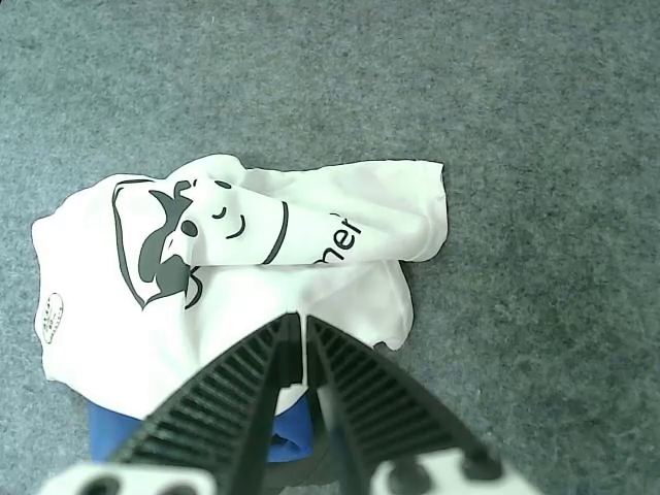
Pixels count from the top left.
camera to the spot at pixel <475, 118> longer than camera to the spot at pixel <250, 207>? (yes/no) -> yes
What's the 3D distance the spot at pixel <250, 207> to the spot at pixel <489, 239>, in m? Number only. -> 0.156
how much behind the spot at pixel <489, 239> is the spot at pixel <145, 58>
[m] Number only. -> 0.062
